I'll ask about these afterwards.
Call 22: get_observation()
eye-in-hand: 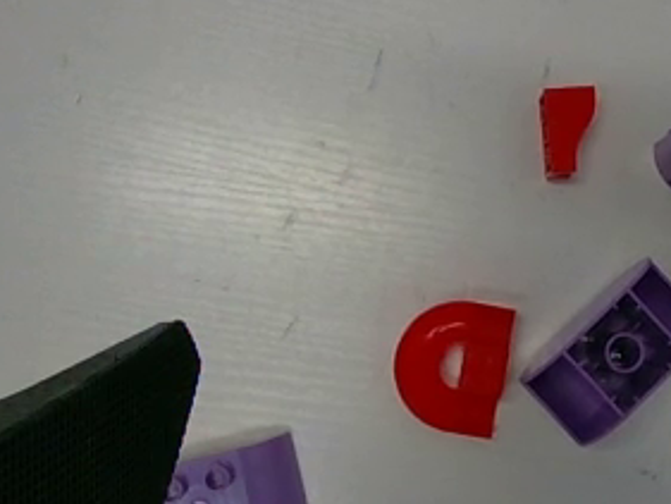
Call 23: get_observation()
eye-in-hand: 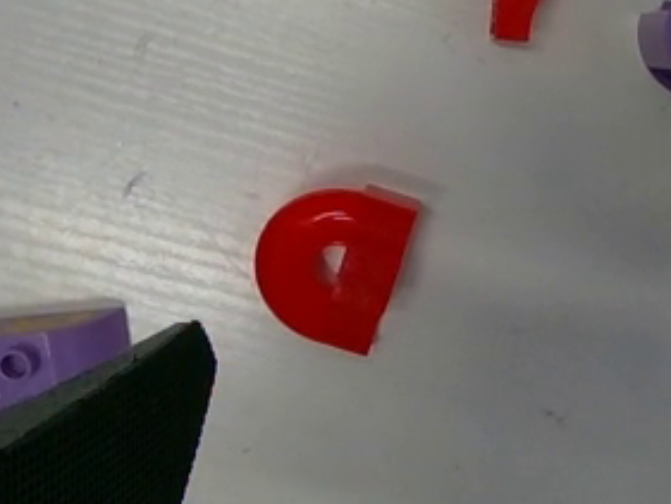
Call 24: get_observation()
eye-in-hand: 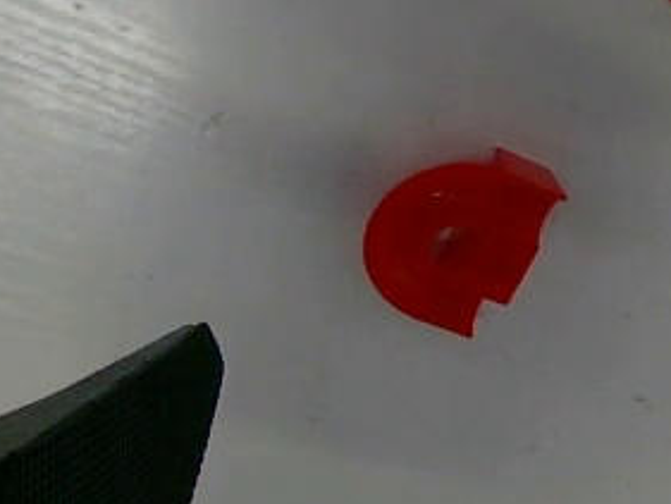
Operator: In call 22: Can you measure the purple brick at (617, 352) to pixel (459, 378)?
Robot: Just about 2.2 inches.
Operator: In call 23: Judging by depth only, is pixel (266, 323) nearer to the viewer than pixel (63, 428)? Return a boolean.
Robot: false
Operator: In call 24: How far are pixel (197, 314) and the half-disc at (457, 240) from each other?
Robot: Approximately 2.7 inches.
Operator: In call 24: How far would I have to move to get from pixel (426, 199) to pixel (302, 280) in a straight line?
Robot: 1.7 inches
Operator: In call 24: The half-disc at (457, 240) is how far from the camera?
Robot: 9.0 inches, roughly.
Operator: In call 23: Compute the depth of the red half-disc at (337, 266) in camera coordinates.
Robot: It's 10.7 inches away.
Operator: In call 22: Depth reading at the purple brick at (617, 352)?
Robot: I'd estimate 12.0 inches.
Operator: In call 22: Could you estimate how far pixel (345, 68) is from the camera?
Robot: Maybe 13.9 inches.
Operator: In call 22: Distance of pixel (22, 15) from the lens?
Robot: 14.4 inches or so.
